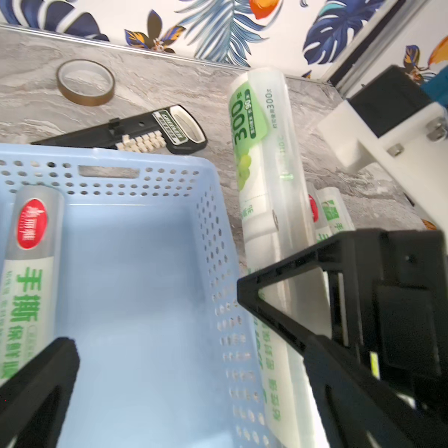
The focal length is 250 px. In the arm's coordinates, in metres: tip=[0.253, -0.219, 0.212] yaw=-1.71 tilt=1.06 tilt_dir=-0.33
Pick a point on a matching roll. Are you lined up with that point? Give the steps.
Matching roll: pixel (25, 271)
Going straight down, the gripper lands at: (131, 372)
Offset right in the picture ≈ -0.114 m
Offset up in the picture ≈ 0.076 m
Picture right, in the arm's axes = (cos(yaw), sin(yaw)) = (cos(-1.71), sin(-1.71)) = (-0.139, -0.990)
Picture up, in the arm's axes = (-sin(yaw), cos(yaw)) = (0.990, -0.139)
Move = offset right × picture right + offset up × picture up = -0.114 × (-0.139, -0.990) + 0.076 × (0.990, -0.139) = (0.091, 0.102) m
New position = tip + move = (0.253, -0.219) + (0.091, 0.102) = (0.344, -0.117) m
Length of the move = √(0.091² + 0.102²) = 0.137 m
Lined up (within 0.02 m)? 0.137 ≥ 0.02, so no
